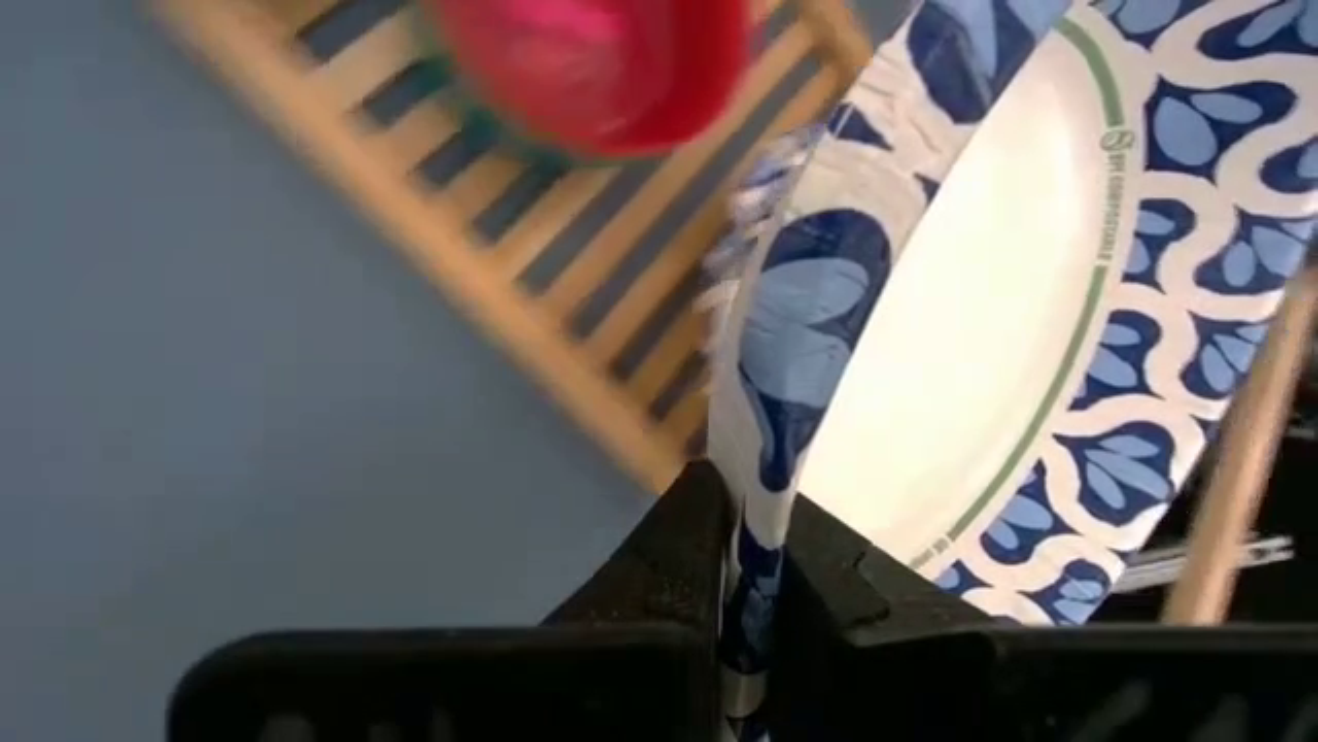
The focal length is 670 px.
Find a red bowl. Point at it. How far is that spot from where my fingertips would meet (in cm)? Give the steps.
Where the fingertips would meet: pixel (726, 494), depth: about 11.0 cm
Red bowl: pixel (606, 73), depth: about 25.6 cm
Ahead = object depth - fingertip depth = 25.6 - 11.0 = 14.6 cm
Right of the fingertips: about -3.3 cm
Down from the fingertips: about -13.6 cm
Straight-line distance = sqrt(ahead^2 + right^2 + down^2) = sqrt(14.6^2 + (-3.3)^2 + (-13.6)^2) = 20.2 cm
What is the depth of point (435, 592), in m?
0.246
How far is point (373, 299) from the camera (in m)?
0.229
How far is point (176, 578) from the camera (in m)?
0.203
